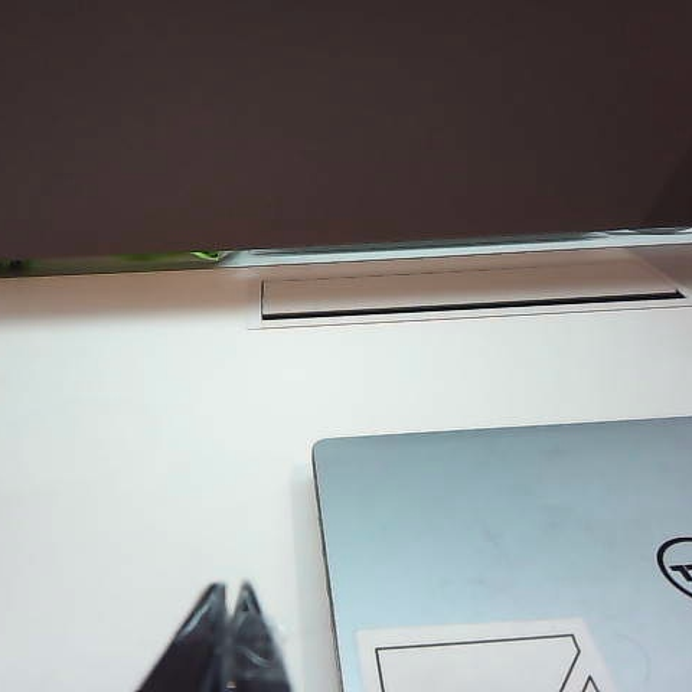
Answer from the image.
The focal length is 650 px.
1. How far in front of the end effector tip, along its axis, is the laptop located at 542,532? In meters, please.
0.159 m
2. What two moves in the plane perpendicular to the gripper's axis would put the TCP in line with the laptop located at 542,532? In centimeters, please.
right: 12.1 cm, down: 14.1 cm
